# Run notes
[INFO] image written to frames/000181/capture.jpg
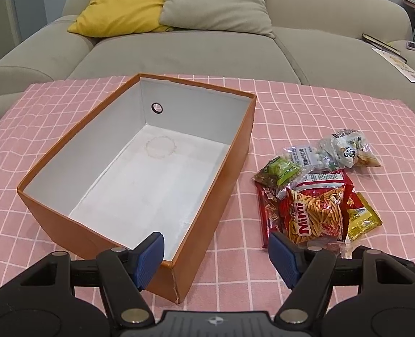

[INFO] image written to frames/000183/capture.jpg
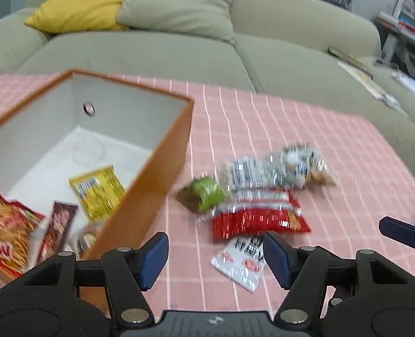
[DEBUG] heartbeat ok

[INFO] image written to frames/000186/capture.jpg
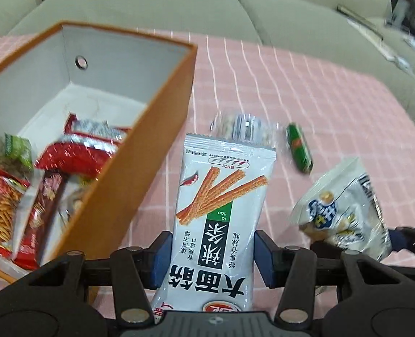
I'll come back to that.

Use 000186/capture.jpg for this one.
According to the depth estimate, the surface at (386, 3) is 107 cm from the camera.
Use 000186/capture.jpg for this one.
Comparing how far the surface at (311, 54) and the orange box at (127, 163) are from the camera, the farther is the surface at (311, 54).
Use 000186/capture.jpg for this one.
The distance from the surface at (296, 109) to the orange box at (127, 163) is 33 cm.
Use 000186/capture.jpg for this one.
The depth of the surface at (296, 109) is 44 cm.
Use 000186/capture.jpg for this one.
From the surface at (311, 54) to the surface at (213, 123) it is 42 cm.
